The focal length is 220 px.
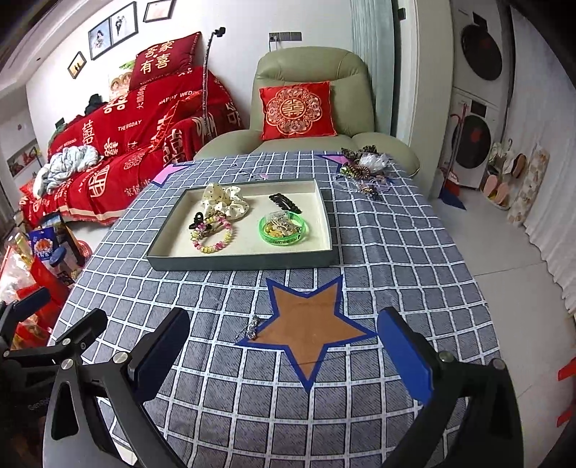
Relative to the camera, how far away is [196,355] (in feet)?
0.731

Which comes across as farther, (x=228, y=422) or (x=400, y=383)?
(x=400, y=383)

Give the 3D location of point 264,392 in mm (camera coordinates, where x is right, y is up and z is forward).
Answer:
(-24, -168, 192)

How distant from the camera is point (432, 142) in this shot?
1106 mm

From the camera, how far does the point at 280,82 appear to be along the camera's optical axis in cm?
118.3

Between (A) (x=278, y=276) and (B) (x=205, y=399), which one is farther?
(A) (x=278, y=276)

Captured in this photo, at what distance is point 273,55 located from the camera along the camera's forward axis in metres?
1.146

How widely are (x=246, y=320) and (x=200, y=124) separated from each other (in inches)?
44.96

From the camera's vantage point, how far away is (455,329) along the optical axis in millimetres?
218

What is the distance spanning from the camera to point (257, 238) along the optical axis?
37.1 cm

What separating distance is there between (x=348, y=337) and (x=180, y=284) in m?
0.248

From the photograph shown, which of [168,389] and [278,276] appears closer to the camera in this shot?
[168,389]

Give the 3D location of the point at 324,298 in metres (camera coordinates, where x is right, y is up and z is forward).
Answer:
(0.049, -0.084, 0.280)

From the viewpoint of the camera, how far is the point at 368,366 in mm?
206

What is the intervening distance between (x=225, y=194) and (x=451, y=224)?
149.3 centimetres

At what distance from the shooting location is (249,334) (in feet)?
0.808

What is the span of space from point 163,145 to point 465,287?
1.499m

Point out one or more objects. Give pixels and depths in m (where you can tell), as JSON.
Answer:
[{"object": "checked tablecloth", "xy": [379, 252], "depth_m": 0.333}, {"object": "tray", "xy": [252, 260], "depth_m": 0.307}, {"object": "beaded bracelet", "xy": [214, 236]}]
